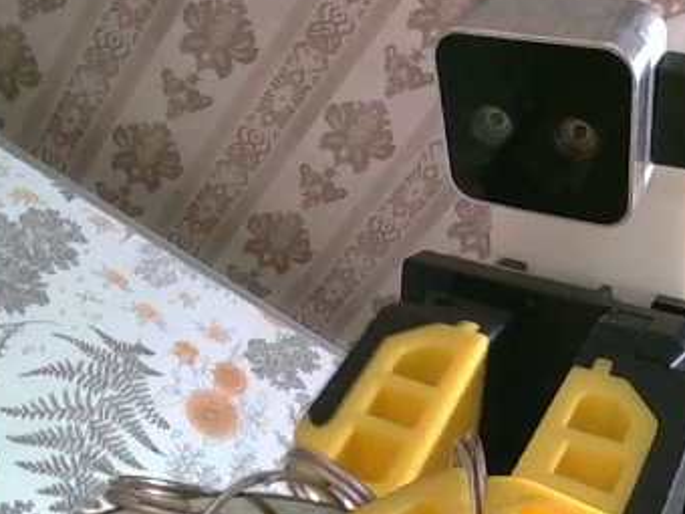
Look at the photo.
Question: Guess how far the surface at x=667, y=504 is from the lens.
Answer: about 123 millimetres

Question: Of the surface at x=87, y=307 and the surface at x=482, y=355, which sits deeper in the scene?
Answer: the surface at x=87, y=307

Question: Estimate how far from the lens the surface at x=250, y=319 is.
Answer: about 690 millimetres

Question: Out of the surface at x=557, y=146 and the surface at x=99, y=285, which one is the farther away?
Answer: the surface at x=99, y=285

Question: Estimate the true distance between the surface at x=87, y=307 and the surface at x=281, y=208.
Answer: about 206 millimetres

Question: I need to know if the surface at x=281, y=208 is closer than 500 millimetres to the camera. (yes/no)
Answer: no

